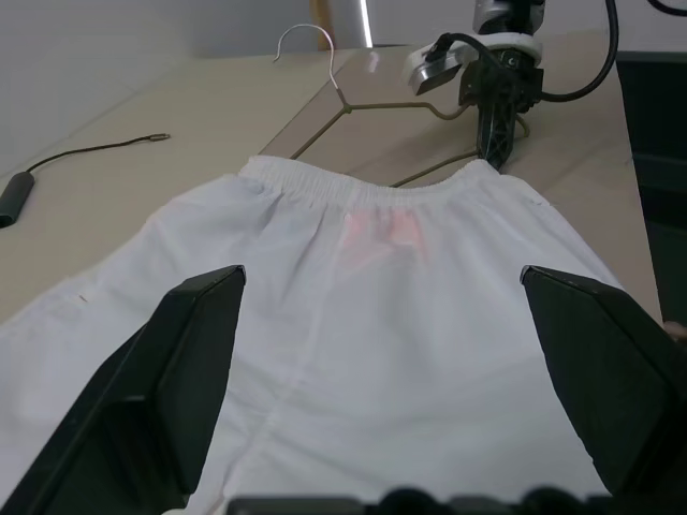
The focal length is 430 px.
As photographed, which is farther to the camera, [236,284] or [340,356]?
[340,356]

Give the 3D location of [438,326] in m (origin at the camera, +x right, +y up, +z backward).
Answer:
(0.062, -0.043, -0.269)

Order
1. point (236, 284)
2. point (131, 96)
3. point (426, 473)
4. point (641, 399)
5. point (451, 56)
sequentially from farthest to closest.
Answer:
point (131, 96)
point (451, 56)
point (426, 473)
point (236, 284)
point (641, 399)

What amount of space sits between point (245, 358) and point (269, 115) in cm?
42.1

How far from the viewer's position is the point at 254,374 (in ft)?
0.877

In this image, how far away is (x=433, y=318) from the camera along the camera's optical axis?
0.899ft

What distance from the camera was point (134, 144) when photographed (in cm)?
61.0

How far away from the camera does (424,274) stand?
0.992 feet

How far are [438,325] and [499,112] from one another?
0.712ft

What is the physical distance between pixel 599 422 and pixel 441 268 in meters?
0.231

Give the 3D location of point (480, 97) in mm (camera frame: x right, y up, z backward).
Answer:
(125, 145, -377)

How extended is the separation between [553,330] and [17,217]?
2.001ft

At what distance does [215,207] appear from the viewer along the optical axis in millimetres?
409

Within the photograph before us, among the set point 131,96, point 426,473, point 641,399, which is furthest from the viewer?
point 131,96

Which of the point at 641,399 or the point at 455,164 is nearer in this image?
the point at 641,399

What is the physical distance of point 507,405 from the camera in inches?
8.88

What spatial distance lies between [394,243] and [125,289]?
0.743 ft

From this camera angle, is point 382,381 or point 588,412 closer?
point 588,412

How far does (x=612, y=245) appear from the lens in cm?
29.9

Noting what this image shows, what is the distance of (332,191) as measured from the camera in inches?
15.82

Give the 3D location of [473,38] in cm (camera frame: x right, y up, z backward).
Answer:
(11.2, 18.6, -35.2)

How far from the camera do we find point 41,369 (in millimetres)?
302
